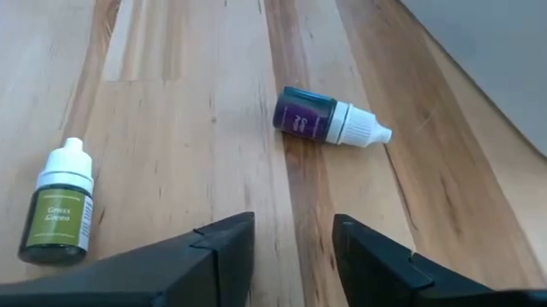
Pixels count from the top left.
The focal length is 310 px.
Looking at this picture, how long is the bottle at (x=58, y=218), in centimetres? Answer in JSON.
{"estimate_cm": 5.0}
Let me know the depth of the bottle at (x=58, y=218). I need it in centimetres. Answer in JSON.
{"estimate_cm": 10.4}
